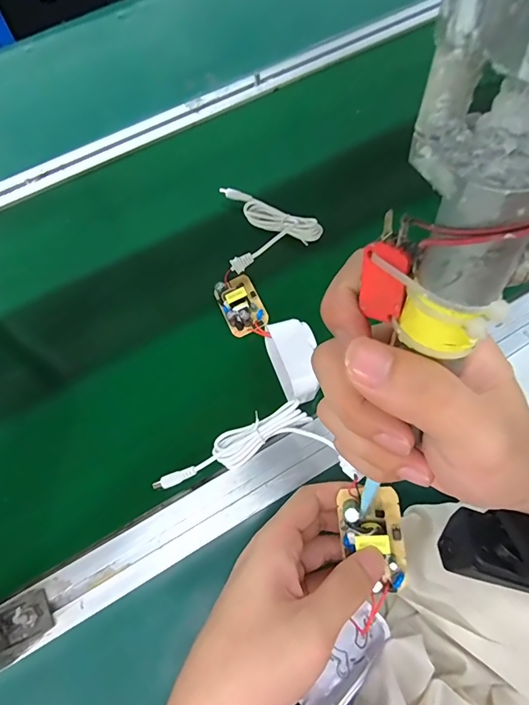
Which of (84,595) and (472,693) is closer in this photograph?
(472,693)

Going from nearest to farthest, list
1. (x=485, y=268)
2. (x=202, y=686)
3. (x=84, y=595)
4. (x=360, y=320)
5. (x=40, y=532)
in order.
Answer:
(x=485, y=268), (x=360, y=320), (x=202, y=686), (x=84, y=595), (x=40, y=532)

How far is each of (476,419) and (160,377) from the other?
43.0cm

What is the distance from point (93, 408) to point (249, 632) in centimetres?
33.1

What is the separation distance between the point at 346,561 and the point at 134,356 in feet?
1.184

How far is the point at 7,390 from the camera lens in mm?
423

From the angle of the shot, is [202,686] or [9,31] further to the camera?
[9,31]

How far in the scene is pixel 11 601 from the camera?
309 millimetres

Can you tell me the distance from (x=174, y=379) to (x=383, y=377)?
41.6 cm

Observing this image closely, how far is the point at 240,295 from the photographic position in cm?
39.0

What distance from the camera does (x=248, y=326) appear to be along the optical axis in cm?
39.5

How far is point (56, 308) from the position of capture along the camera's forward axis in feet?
1.561

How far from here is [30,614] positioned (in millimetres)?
297

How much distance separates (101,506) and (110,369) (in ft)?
0.507

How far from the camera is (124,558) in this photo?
1.064 ft

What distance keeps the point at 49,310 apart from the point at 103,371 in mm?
91

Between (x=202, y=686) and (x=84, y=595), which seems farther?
(x=84, y=595)

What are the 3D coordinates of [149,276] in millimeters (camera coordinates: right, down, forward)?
(-143, -95, 519)

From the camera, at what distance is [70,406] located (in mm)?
453

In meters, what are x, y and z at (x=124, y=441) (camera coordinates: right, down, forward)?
(-0.158, 0.100, 0.470)

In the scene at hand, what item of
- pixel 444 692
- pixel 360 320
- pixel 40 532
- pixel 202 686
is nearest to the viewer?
pixel 360 320

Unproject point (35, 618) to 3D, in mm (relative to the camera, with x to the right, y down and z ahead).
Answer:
(-163, 189, 297)

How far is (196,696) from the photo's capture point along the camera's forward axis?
0.632 feet
